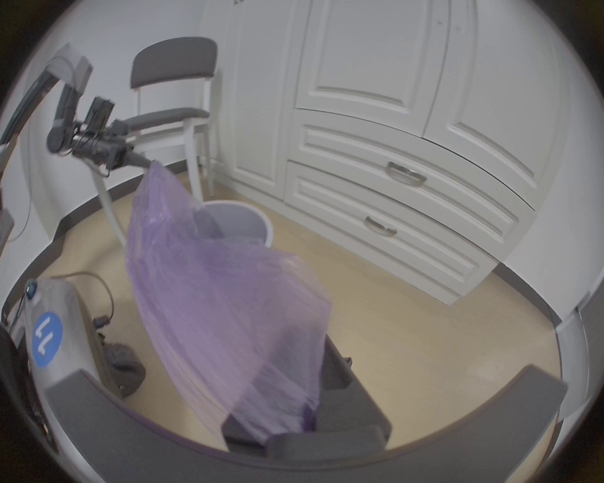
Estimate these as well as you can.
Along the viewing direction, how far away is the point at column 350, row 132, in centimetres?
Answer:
39.6 cm.
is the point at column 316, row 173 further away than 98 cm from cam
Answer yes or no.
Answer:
No.
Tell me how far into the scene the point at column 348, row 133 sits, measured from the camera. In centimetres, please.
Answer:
40.1 cm.
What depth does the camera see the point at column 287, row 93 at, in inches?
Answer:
16.8 in.
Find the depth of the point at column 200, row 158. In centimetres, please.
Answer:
93.3 cm.
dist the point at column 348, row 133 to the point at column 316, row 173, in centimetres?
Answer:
17.2 cm.
